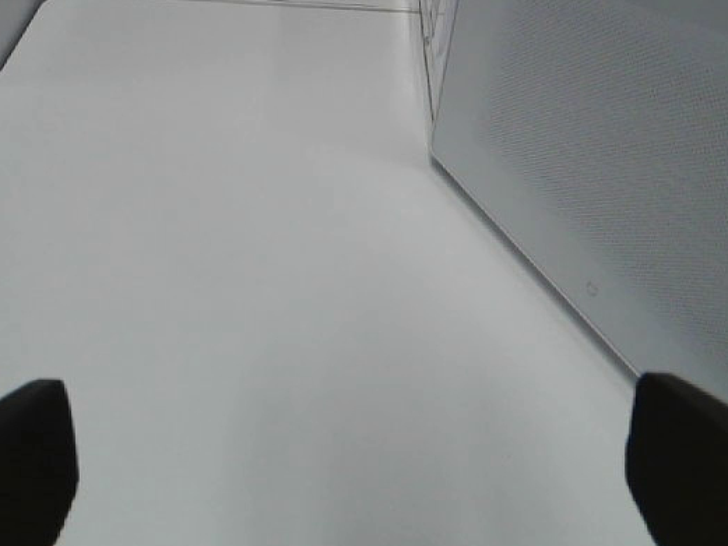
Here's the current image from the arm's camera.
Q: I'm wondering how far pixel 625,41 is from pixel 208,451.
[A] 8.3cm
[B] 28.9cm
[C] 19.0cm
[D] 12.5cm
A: [B] 28.9cm
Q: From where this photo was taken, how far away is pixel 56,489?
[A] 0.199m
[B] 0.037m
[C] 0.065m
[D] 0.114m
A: [D] 0.114m
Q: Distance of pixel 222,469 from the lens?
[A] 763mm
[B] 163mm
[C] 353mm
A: [C] 353mm
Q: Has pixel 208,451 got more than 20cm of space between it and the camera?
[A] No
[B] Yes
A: [B] Yes
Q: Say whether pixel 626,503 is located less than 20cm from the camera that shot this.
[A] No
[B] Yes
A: [A] No
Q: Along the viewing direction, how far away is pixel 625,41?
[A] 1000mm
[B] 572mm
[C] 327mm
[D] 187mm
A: [C] 327mm
